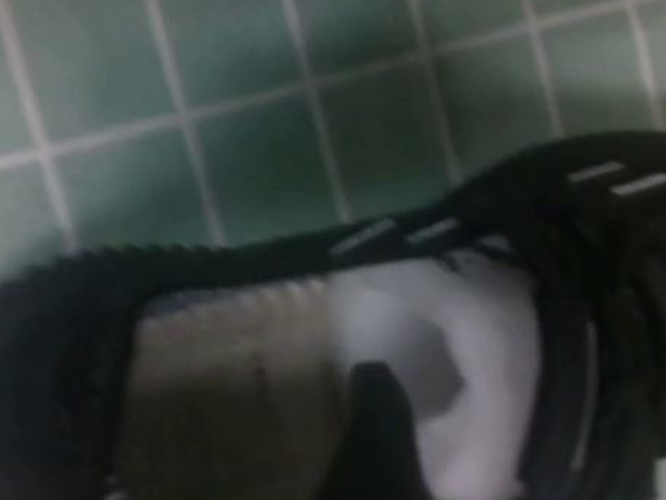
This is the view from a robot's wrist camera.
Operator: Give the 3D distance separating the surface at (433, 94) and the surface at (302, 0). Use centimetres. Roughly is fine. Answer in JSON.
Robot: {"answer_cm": 5}
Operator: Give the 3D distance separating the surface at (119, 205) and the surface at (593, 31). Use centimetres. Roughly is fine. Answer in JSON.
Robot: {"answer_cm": 16}
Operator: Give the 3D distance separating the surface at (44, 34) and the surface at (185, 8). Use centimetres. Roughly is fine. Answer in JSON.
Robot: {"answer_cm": 4}
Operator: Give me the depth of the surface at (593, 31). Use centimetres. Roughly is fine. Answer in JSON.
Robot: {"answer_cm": 29}
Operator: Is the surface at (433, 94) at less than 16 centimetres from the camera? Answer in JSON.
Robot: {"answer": false}
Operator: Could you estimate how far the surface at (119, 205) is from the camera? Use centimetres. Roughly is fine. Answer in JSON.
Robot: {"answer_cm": 24}
